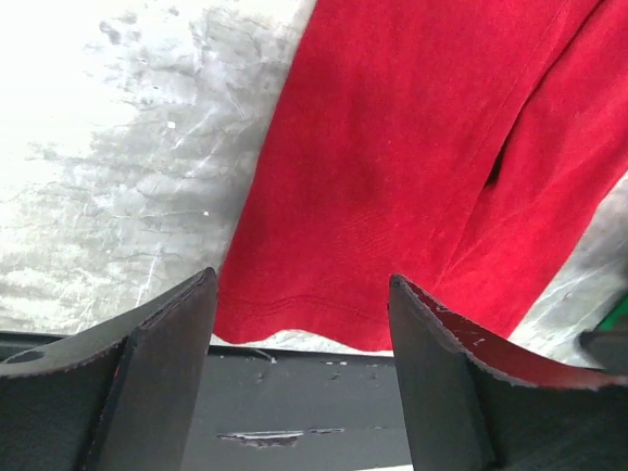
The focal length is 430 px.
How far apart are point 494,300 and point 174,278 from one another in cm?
21.5

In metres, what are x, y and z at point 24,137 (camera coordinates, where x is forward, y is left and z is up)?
(0.160, 0.110, 0.037)

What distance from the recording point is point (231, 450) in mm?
288

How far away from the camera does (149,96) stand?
167 millimetres

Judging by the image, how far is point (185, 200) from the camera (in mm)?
193

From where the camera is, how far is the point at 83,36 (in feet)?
0.49

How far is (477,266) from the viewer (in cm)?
27.0

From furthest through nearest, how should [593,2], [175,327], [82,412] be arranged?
1. [593,2]
2. [175,327]
3. [82,412]

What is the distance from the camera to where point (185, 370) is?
0.12 m

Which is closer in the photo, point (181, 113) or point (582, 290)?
point (181, 113)

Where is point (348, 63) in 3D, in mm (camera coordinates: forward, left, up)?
(180, -15, 74)

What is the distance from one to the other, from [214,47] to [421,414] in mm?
148

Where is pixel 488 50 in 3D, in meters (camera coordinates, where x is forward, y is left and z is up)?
(0.198, -0.083, 0.088)

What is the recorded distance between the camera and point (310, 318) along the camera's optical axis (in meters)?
0.24

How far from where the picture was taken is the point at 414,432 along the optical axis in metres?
0.11

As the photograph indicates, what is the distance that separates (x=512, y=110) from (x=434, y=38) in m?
0.06

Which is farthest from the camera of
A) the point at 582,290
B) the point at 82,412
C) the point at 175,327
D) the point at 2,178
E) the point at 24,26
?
the point at 582,290

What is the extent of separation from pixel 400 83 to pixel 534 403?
0.558 feet

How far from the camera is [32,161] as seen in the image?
0.17 m

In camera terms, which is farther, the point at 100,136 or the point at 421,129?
the point at 421,129

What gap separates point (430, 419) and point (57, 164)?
6.44 inches

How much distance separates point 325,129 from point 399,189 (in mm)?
55

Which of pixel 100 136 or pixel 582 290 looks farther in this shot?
pixel 582 290
